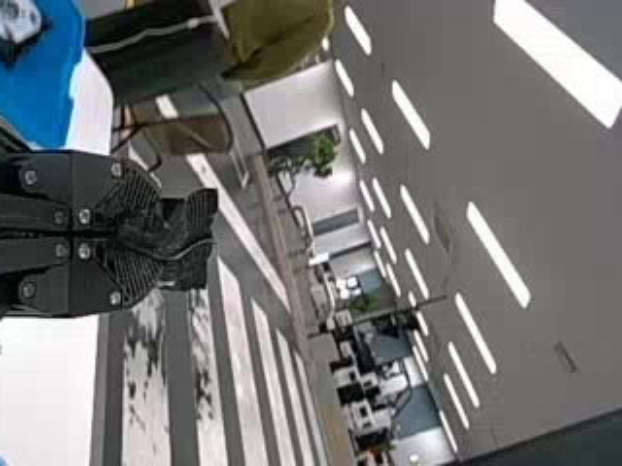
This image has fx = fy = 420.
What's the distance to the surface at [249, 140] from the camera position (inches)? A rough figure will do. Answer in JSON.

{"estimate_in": 306}

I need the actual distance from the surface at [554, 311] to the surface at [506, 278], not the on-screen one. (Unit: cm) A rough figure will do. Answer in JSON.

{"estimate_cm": 70}

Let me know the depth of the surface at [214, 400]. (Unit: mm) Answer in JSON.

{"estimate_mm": 2726}

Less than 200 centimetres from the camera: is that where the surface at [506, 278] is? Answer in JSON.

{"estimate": false}

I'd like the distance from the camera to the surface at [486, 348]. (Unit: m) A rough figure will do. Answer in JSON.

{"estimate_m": 5.98}

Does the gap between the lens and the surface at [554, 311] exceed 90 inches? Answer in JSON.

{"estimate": true}

